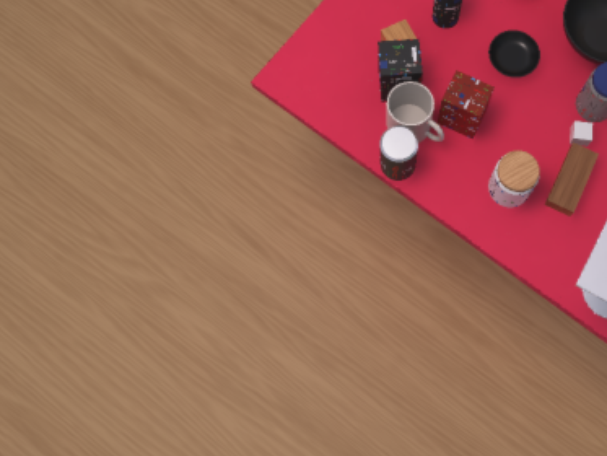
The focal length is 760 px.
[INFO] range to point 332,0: 149 cm.
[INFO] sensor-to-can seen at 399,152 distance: 128 cm.
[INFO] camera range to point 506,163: 127 cm.
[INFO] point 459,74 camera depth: 130 cm.
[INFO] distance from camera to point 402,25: 141 cm.
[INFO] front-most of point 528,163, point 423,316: Point 528,163.
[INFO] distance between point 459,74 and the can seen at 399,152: 18 cm.
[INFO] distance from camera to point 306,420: 206 cm.
